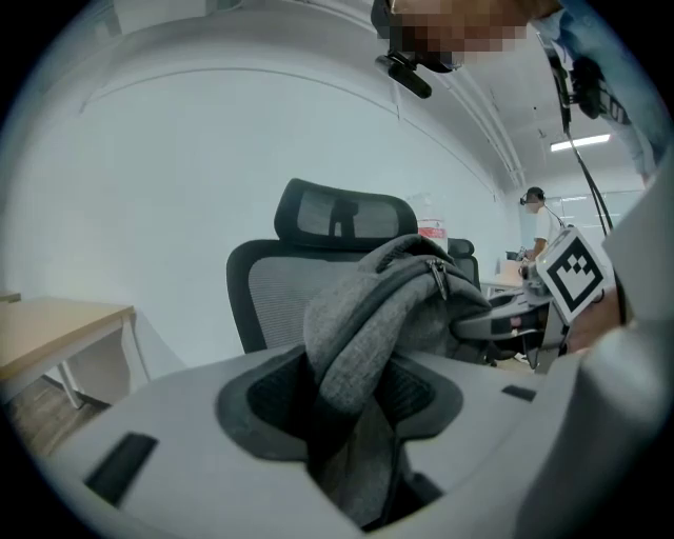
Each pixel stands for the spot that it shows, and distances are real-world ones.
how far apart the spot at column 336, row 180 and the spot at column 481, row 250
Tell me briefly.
approx 195 centimetres
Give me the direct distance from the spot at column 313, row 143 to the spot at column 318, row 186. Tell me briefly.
~54 centimetres
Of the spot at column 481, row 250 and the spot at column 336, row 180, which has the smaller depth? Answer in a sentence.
It looks like the spot at column 336, row 180 is nearer.
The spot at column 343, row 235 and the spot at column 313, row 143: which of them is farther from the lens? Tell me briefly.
The spot at column 313, row 143.
